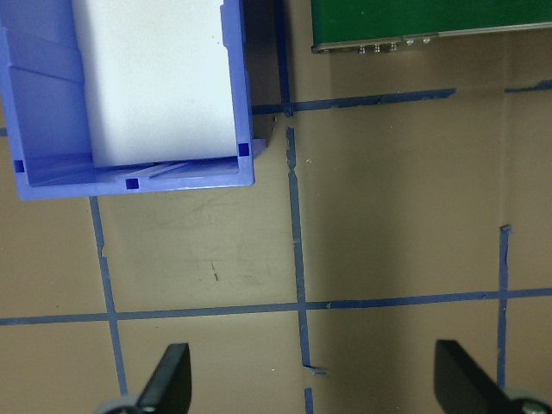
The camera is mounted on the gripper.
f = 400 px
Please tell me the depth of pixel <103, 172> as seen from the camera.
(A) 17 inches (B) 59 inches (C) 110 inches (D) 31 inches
A
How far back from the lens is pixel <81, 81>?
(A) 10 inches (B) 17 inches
B
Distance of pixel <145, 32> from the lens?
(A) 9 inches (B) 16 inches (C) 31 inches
B
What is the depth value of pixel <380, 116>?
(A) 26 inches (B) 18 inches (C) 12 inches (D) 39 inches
B
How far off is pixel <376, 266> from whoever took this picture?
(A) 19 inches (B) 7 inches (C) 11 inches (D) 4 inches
A
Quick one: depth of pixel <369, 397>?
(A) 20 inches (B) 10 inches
A
